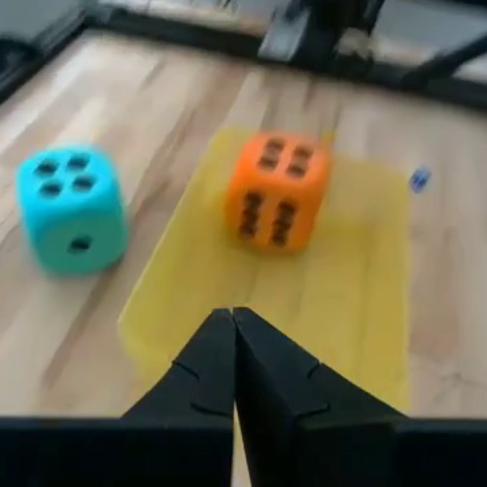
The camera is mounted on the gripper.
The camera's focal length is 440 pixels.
**Tool tip moves 9.8 cm along its heading. Still short of the teal die @ x=73, y=218 afterwards?**
yes

**If the end effector travels 40 cm straight along where it's pointed, does it stop short of the shallow yellow tray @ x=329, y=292?**
no

**State the distance between the gripper fingertips and the orange die @ x=277, y=184. Measure in cm. Reply in plain English.**
It's 26.9 cm.

**Hey, is the hand aimed at the teal die @ x=73, y=218 to within about 5 cm?**
no

